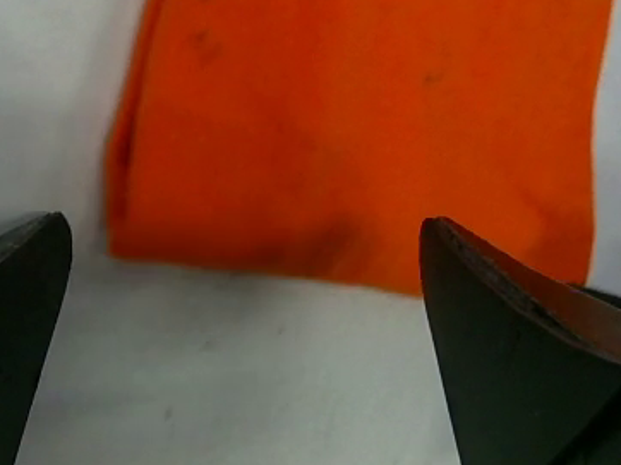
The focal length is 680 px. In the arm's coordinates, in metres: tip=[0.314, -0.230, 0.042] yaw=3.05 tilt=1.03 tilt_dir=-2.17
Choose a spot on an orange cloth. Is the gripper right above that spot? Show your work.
Orange cloth: pixel (367, 55)
Spot straight below the gripper: (194, 217)
Error right in the image ≈ 0.055 m
Error up in the image ≈ 0.042 m
Image right, in the arm's axes = (cos(yaw), sin(yaw)) = (cos(3.05), sin(3.05)) = (-0.996, 0.091)
Image up, in the arm's axes = (-sin(yaw), cos(yaw)) = (-0.091, -0.996)
Move = error right * image right + error up * image up = 0.055 * (-0.996, 0.091) + 0.042 * (-0.091, -0.996) = (-0.059, -0.037) m
Target = tip + move = (0.314, -0.230) + (-0.059, -0.037) = (0.255, -0.267) m
Length of the move = sqrt((-0.059)^2 + (-0.037)^2) = 0.070 m
Lined up (within 0.02 m)? 0.070 >= 0.02, so no
